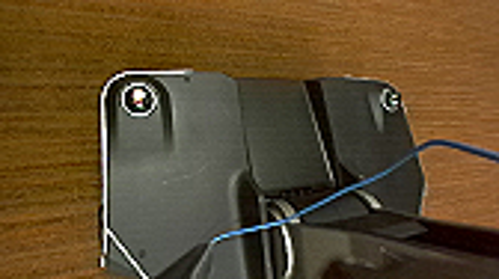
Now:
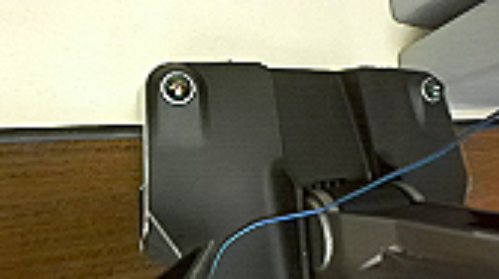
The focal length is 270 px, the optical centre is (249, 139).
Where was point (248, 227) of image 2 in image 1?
[214, 239]
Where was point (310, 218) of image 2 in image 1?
[273, 229]
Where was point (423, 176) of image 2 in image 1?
[382, 183]
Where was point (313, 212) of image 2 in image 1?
[276, 224]
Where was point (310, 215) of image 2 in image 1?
[273, 227]
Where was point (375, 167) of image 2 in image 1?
[338, 177]
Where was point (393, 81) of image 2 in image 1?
[355, 92]
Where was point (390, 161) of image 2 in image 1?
[352, 171]
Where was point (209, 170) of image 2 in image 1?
[172, 184]
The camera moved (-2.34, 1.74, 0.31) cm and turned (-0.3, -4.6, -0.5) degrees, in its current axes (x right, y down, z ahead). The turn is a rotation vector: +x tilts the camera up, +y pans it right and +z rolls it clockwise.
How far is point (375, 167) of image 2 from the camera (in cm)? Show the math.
In image 1: (338, 177)
Lens distortion: small
With the camera's turn undone = (338, 177) rotated by (0.3, 4.6, 0.5) degrees = (362, 178)
Shift in x = 362 - 375 = -13 px
Pixels from centre = 362 - 249 = 113 px
Depth = (focal length · move right - pixels from centre · move ahead) / shift = (270 · (-2.34) - 113 · 0.31) / (-13) = (-631.8 - 35.03) / (-13) = -666.83 / (-13) = 51.3 cm
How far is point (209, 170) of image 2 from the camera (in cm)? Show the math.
In image 1: (172, 184)
Lens distortion: small
With the camera's turn undone = (172, 184) rotated by (0.3, 4.6, 0.5) degrees = (195, 181)
Shift in x = 195 - 209 = -14 px
Pixels from centre = 195 - 249 = -54 px
Depth = (focal length · move right - pixels from centre · move ahead) / shift = (270 · (-2.34) - (-54) · 0.31) / (-14) = (-631.8 - (-16.74)) / (-14) = -615.06 / (-14) = 43.9 cm
